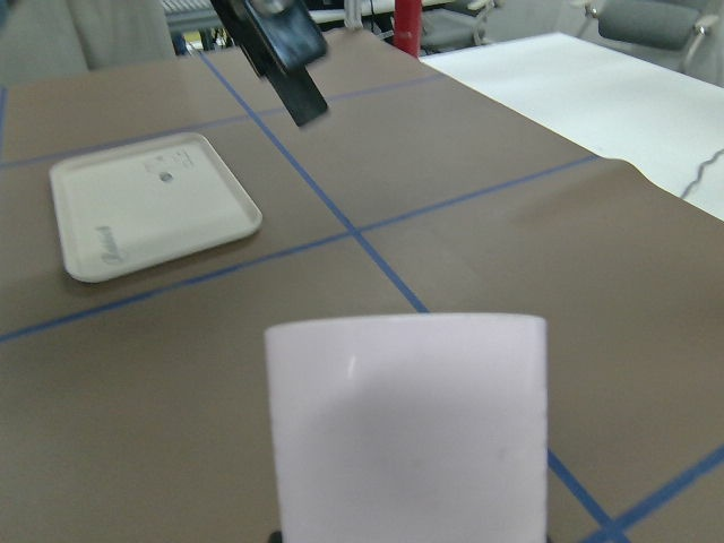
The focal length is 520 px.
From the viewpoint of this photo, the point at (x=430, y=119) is 0.881 m away.
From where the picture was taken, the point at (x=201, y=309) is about 0.532 m away.
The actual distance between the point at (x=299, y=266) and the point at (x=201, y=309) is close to 0.114 m.
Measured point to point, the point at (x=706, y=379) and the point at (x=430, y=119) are 0.583 m apart.
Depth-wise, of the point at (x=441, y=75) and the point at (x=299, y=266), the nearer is the point at (x=299, y=266).
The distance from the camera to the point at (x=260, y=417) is 0.430 m.
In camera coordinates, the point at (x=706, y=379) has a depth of 0.450 m.
